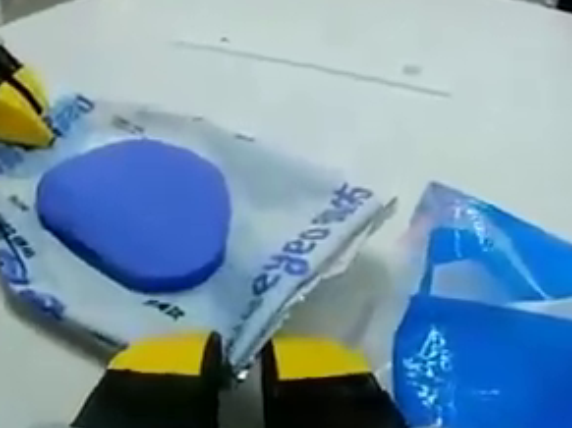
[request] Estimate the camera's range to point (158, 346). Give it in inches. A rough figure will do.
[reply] Close to 4 in.
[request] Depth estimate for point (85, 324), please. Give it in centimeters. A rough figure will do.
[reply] That's 14 cm.
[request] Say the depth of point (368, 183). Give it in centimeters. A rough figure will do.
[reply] 23 cm from the camera.
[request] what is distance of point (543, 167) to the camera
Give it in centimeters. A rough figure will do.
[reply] Looks like 24 cm.
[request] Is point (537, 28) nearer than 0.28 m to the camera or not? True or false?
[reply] False
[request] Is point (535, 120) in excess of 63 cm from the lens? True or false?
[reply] False
